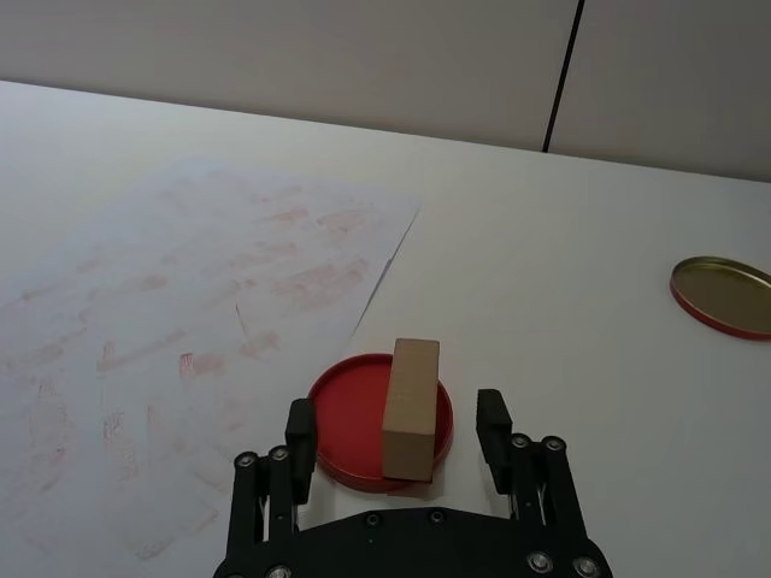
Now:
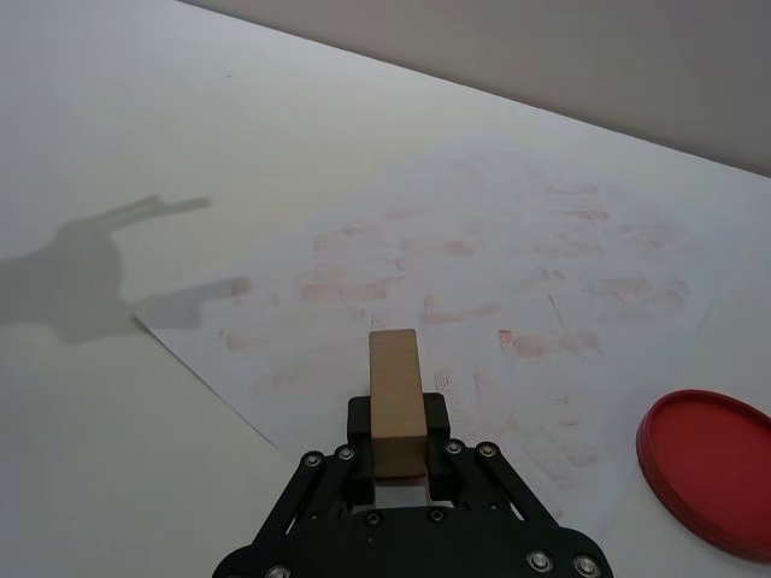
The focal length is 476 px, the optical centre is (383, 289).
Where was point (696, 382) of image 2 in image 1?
[362, 350]
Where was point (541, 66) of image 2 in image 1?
[248, 80]
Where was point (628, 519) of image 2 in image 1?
hidden
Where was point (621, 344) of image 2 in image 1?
[298, 335]
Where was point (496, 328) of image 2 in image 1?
[178, 354]
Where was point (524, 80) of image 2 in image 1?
[239, 95]
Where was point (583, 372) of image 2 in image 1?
[258, 373]
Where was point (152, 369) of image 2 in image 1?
out of view
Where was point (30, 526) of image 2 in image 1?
out of view
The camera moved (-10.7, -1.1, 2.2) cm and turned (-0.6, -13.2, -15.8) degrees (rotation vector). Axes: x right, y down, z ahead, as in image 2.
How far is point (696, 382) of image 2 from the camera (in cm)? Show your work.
Same point in image 1: (362, 350)
Lens distortion: small
Corrected for the turn = (362, 350) rotated by (0.6, 13.2, 15.8) degrees = (456, 353)
Shift in x = 456 − 696 = -240 px
Pixels from centre = 456 − 383 = 73 px
Depth = (focal length × move right − pixels from centre × move ahead) ÷ shift = (476 × (-10.7) − 73 × 2.2) ÷ (-240) = (-5093.2 − 160.6) ÷ (-240) = -5253.8 ÷ (-240) = 21.9 cm
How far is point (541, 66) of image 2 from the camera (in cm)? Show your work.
Same point in image 1: (248, 80)
Lens distortion: small
Corrected for the turn = (248, 80) rotated by (0.6, 13.2, 15.8) degrees = (420, 66)
Shift in x = 420 − 541 = -121 px
Pixels from centre = 420 − 383 = 37 px
Depth = (focal length × move right − pixels from centre × move ahead) ÷ shift = (476 × (-10.7) − 37 × 2.2) ÷ (-121) = (-5093.2 − 81.4) ÷ (-121) = -5174.6 ÷ (-121) = 42.8 cm
